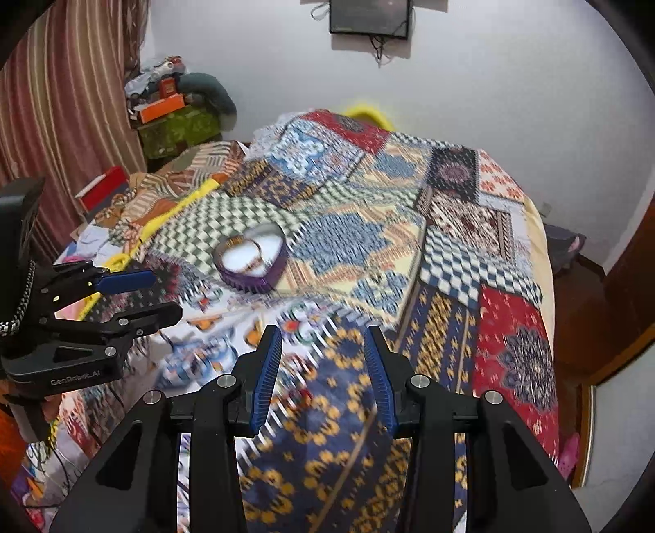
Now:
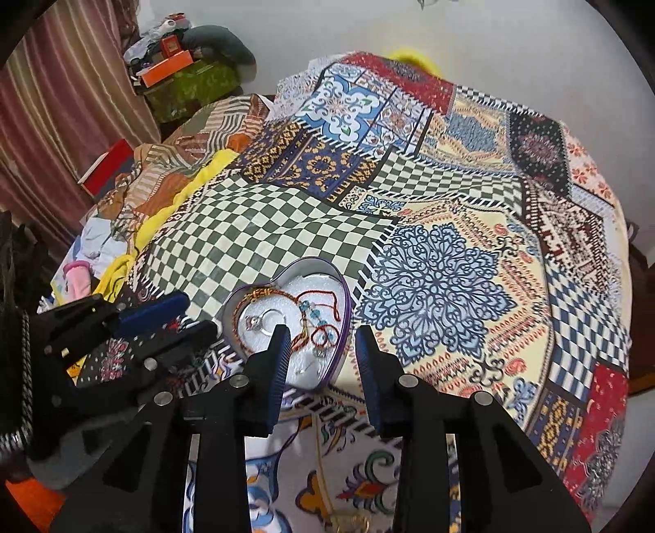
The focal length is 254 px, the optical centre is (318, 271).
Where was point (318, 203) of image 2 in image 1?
[275, 207]
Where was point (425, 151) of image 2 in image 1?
[353, 179]
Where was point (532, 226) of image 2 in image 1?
[422, 212]
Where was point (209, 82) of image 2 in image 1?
[195, 127]
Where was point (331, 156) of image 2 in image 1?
[286, 183]
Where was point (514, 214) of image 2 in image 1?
[405, 205]
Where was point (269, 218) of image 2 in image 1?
[243, 213]
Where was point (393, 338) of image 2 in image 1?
[311, 264]
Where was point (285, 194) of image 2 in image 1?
[254, 201]
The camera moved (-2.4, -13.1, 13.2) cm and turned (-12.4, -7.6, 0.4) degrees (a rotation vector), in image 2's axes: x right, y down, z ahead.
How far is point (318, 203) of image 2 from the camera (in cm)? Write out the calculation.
In image 1: (275, 207)
Lens distortion: small
Without the rotation = (275, 207) rotated by (12.4, 7.6, -0.4) degrees = (306, 146)
Disparity in y = 146 - 203 = -57 px
Pixels from centre = 146 - 271 = -125 px
Depth = (focal length * move down - pixels from centre * move ahead) / disparity = (254 * (-13.1) - (-125) * 13.2) / (-57) = (-3327.4 - (-1650)) / (-57) = -1677.4 / (-57) = 29.4 cm
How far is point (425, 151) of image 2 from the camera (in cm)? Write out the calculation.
In image 1: (353, 179)
Lens distortion: too large to triangulate
Depth: about 34.6 cm
